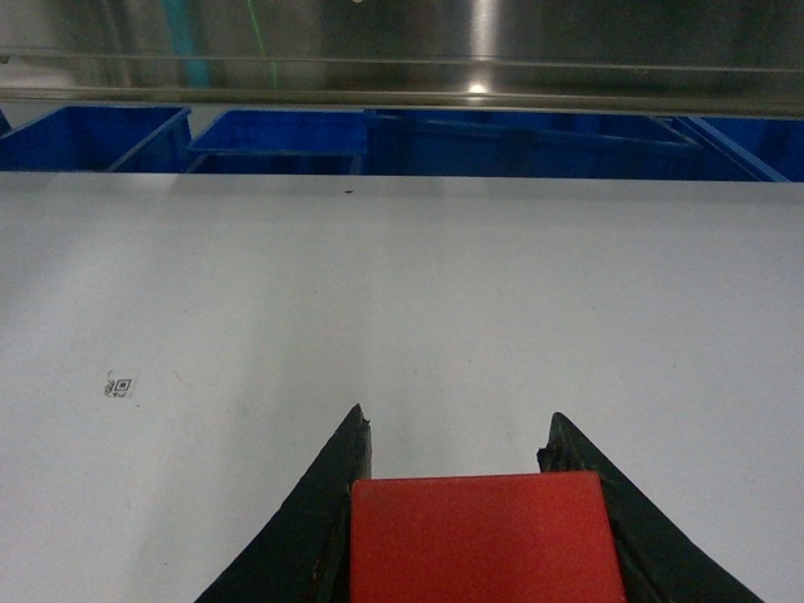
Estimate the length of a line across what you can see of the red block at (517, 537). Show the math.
True size ~ 3.6 cm
Endpoints: (352, 537), (611, 537)
Size in the image = 611 - 352 = 259 px
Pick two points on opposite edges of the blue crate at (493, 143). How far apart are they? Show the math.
True size ~ 48.4 cm
Endpoints: (368, 142), (698, 147)
Size in the image = sqrt((698 - 368)**2 + (147 - 142)**2) = 330 px
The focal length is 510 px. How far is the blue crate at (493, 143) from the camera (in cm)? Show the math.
Depth = focal length * true size / size in the image = 510 * 48.4 / 330 = 74.8 cm
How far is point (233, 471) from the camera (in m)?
0.26
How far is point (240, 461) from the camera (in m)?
0.26
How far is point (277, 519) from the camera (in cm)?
6.8
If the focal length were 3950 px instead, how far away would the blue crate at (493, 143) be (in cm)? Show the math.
Depth = focal length * true size / size in the image = 3950 * 48.4 / 330 = 579.3 cm
